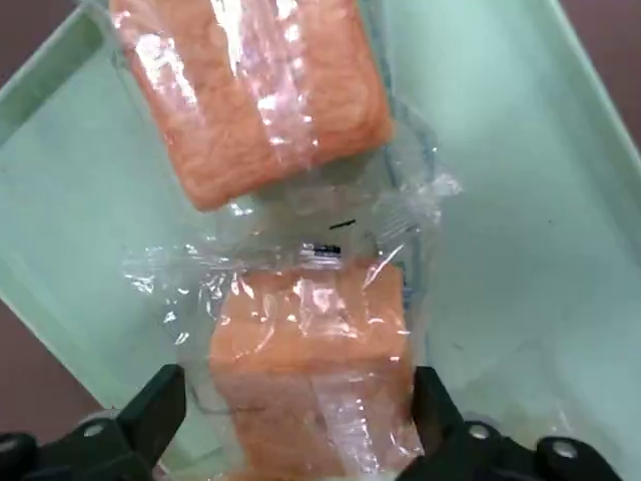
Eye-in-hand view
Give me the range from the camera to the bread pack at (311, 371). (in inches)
4.9 in
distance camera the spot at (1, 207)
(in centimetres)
18.6 cm
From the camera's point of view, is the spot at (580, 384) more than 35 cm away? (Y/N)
N
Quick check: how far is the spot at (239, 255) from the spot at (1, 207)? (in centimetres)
11.9 cm
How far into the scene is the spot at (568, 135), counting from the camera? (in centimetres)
15.2 cm
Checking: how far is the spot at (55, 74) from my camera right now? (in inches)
6.5 in
